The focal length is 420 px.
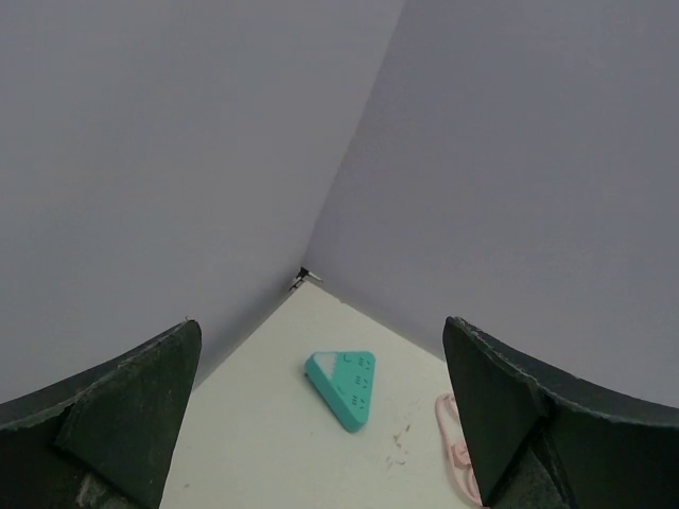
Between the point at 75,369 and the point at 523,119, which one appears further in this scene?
the point at 523,119

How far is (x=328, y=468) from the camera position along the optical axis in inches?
22.73

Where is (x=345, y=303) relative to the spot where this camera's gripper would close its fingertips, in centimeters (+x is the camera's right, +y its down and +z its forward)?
(0.6, 7.4, 74.0)

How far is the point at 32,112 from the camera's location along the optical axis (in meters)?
0.236

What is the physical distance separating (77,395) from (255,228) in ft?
1.747

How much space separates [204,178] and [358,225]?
45.3 centimetres

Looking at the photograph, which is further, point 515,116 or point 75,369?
point 515,116

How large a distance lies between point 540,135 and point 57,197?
0.642 m

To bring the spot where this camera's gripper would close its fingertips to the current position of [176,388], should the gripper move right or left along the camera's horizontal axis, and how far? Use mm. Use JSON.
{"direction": "left", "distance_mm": 44}

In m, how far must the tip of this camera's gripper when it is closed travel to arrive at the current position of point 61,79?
0.225

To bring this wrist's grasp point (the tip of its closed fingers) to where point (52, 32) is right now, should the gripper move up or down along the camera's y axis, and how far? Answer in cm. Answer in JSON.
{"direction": "up", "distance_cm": 14.8}

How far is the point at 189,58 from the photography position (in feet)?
1.049

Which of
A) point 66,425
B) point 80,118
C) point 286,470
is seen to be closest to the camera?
point 66,425

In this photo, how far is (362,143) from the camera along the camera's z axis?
769 millimetres

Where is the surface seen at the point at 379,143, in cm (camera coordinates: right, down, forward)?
(6.0, -20.9, 75.5)

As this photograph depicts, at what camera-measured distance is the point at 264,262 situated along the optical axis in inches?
28.07

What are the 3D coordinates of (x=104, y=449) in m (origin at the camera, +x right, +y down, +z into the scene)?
(-0.051, 0.041, 0.087)

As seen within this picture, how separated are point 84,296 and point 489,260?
0.637m

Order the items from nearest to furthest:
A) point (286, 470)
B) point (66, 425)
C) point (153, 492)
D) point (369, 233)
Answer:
point (66, 425) < point (153, 492) < point (286, 470) < point (369, 233)

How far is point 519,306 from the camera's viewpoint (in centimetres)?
77.4

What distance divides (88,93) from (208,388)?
0.462 meters

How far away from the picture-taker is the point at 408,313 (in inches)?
34.48

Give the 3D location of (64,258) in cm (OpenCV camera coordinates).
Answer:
(-21.4, 0.0, 31.1)

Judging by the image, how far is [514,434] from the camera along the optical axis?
9.2 centimetres

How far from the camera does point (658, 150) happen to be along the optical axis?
59.6cm

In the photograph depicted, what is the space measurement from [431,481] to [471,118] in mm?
575
